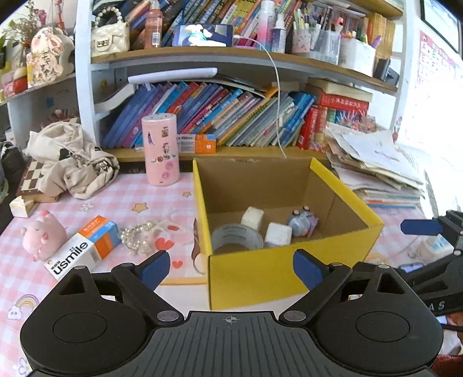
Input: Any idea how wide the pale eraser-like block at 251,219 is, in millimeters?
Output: 32 mm.
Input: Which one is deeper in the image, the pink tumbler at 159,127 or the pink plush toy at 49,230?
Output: The pink tumbler.
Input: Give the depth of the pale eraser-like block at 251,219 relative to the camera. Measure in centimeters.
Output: 35.0 cm.
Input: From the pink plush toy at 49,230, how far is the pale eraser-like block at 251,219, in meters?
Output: 0.335 m.
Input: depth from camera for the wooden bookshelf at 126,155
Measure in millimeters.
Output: 563 mm.
